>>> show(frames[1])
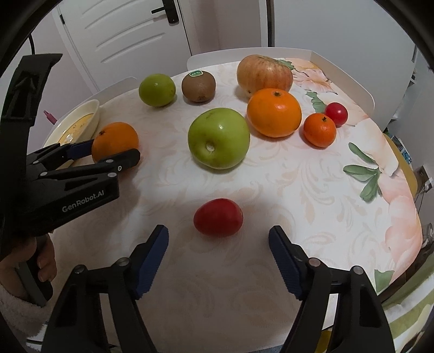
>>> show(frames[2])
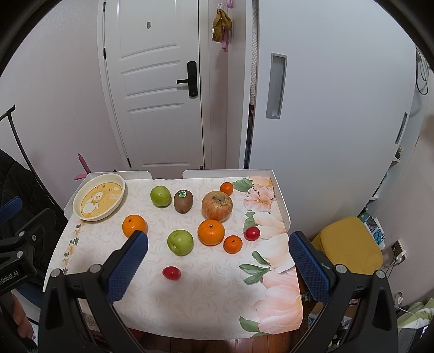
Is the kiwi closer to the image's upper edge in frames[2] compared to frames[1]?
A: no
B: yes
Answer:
A
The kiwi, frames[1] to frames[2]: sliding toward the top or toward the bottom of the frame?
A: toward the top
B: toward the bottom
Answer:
B
